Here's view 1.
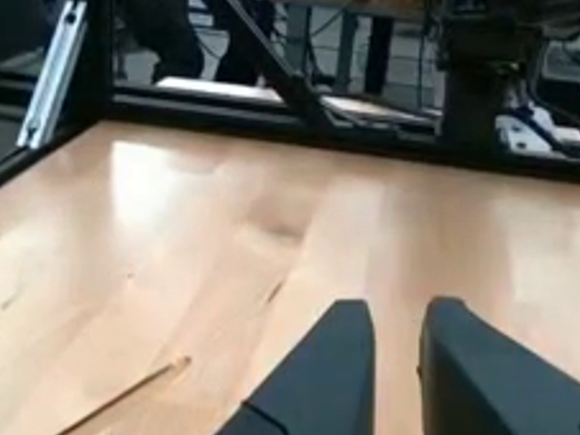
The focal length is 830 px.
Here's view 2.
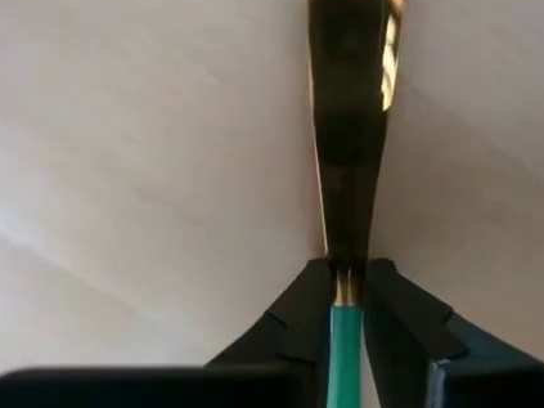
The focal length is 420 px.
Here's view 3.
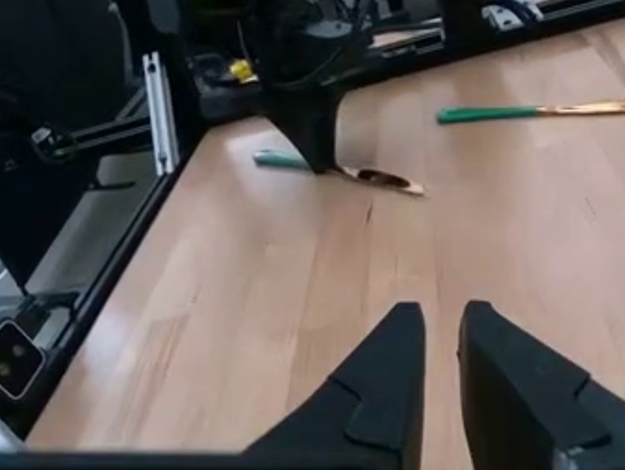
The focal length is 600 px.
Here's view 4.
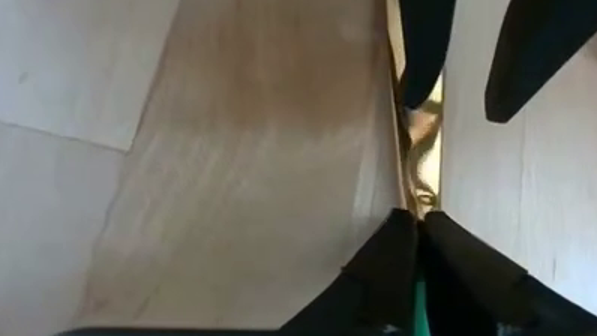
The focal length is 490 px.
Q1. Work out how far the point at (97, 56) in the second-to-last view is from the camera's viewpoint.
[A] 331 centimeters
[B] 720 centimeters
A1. A

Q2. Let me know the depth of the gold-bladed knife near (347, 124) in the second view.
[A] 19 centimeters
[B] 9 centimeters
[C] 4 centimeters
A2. B

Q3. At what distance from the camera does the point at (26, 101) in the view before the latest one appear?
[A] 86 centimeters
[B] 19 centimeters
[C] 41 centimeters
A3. A

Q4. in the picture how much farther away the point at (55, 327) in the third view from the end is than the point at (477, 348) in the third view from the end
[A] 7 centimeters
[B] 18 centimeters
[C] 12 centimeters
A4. A

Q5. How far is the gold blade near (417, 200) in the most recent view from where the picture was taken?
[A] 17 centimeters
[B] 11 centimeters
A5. B

